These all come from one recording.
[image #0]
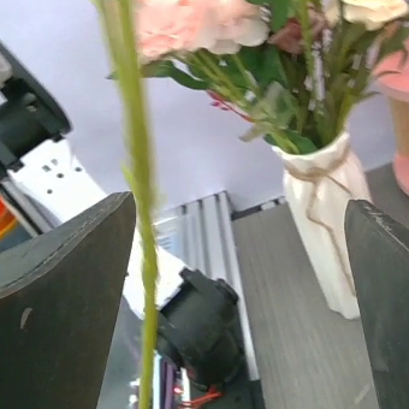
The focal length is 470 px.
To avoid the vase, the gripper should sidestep left.
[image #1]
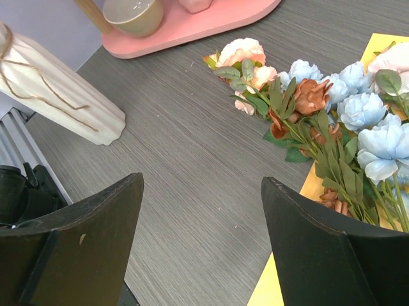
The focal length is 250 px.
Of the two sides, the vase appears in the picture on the left.
